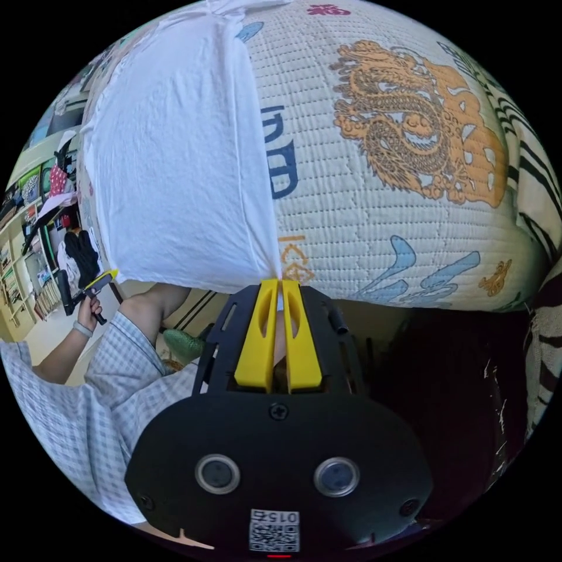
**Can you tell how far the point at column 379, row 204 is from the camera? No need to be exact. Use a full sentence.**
The picture puts the point at column 379, row 204 at a depth of 10 cm.

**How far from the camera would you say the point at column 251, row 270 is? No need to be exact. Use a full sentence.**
The point at column 251, row 270 appears at a camera distance of 17 cm.

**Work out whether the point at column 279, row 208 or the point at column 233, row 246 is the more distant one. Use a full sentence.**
Of the point at column 279, row 208 and the point at column 233, row 246, the one sitting further away is the point at column 233, row 246.

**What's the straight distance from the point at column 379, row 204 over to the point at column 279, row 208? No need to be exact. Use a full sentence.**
Measured point to point, the point at column 379, row 204 and the point at column 279, row 208 are 8 cm apart.

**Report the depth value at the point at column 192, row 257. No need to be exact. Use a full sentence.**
The camera is separated from the point at column 192, row 257 by 20 cm.

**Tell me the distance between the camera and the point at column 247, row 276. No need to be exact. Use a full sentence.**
Measured from the camera, the point at column 247, row 276 is 18 cm away.

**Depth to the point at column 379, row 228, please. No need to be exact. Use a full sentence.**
The distance between the camera and the point at column 379, row 228 comes out to 11 cm.

